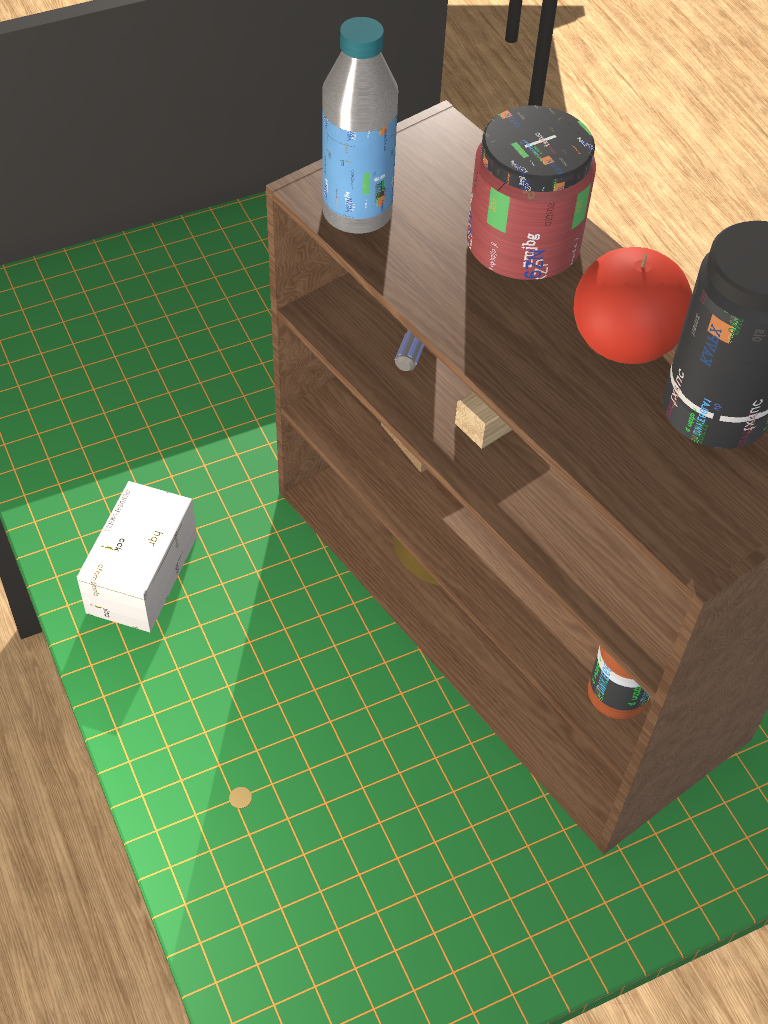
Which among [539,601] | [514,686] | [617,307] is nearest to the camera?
[617,307]

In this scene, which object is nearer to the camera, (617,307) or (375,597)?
(617,307)

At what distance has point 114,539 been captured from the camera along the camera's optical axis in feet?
4.38

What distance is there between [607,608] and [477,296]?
0.25 metres

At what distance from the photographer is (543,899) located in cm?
120.9

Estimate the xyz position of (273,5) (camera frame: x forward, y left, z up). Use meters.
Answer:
(1.527, 0.118, 0.543)

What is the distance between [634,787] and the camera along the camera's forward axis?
44.69 inches

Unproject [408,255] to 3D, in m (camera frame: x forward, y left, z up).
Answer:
(1.088, -0.019, 0.196)

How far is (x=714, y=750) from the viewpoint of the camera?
1.23m

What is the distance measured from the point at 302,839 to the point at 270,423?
470mm

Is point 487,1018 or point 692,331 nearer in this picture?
point 692,331

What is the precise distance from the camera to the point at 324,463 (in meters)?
1.46

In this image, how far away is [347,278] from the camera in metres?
1.26

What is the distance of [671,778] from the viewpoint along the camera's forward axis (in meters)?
1.20

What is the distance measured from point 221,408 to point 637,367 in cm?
60.7

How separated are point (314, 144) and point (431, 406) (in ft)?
2.12

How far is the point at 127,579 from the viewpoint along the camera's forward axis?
1.31 m

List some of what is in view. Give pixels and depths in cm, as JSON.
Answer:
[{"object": "bottle", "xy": [359, 131], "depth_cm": 102.2}, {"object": "coin", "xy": [240, 797], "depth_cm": 125.3}]
